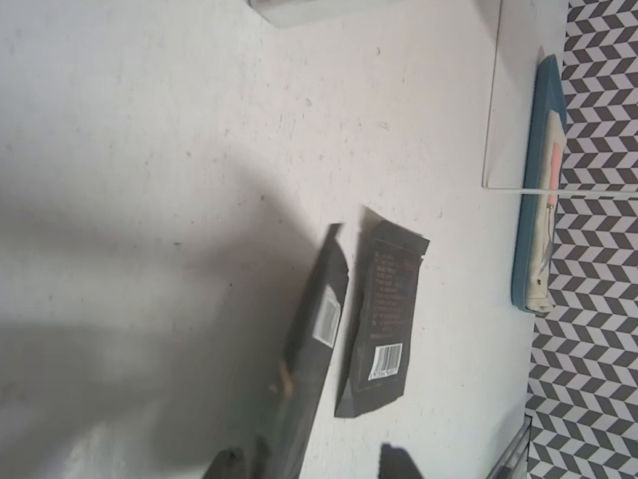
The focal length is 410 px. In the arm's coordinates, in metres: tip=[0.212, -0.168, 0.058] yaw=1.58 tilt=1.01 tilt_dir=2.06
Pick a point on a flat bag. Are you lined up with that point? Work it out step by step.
Flat bag: at (379, 328)
Going straight down, the gripper lands at: (173, 400)
Error right in the image ≈ 0.122 m
Error up in the image ≈ -0.010 m, after correcting for the viewing angle (in raw pixels, the point is above the landing spot)
Image right, in the arm's axes = (cos(yaw), sin(yaw)) = (cos(1.58), sin(1.58)) = (-0.009, 1.000)
Image up, in the arm's axes = (-sin(yaw), cos(yaw)) = (-1.000, -0.009)
Move = error right · image right + error up · image up = 0.122 · (-0.009, 1.000) + (-0.010) · (-1.000, -0.009) = (0.009, 0.122) m
Target = tip + move = (0.212, -0.168) + (0.009, 0.122) = (0.221, -0.046) m
Distance to move = √(0.009² + 0.122²) = 0.122 m
Lined up (within 0.02 m)? 0.122 ≥ 0.02, so no
